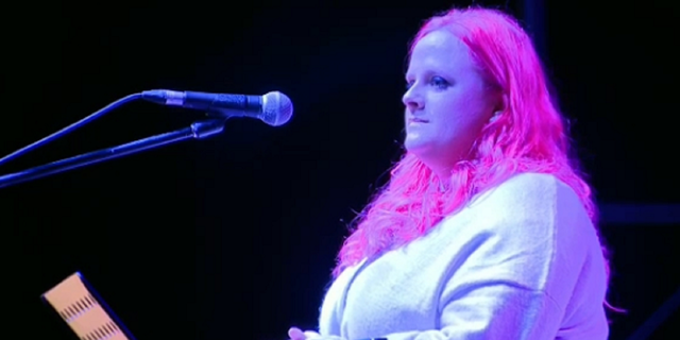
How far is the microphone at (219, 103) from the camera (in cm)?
539.7
